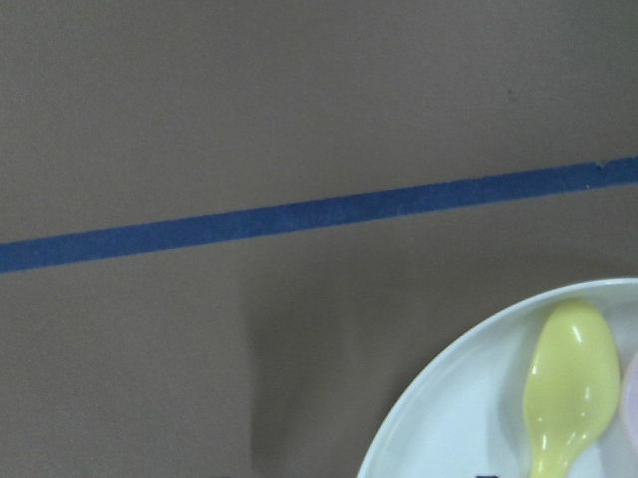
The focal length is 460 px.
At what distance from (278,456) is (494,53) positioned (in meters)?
0.167

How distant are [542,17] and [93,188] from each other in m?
0.175

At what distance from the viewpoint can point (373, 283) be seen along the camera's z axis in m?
0.168

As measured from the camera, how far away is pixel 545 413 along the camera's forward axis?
0.531 ft

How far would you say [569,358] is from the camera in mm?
161

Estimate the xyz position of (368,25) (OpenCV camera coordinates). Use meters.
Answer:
(0.018, -0.078, 0.167)

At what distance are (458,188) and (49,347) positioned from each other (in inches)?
6.14

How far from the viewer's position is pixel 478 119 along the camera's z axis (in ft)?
0.556

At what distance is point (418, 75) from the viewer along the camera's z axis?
0.552ft

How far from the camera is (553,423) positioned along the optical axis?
0.162 meters

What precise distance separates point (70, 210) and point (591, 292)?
0.184 meters

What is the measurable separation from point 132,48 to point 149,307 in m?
0.092

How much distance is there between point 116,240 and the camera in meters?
0.163

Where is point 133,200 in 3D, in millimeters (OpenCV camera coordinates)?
(-65, -14, 163)

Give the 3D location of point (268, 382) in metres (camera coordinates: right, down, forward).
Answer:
(-0.018, 0.051, 0.166)

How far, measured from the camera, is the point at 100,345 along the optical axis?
0.534ft

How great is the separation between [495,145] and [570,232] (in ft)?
0.140

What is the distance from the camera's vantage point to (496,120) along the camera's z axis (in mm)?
170
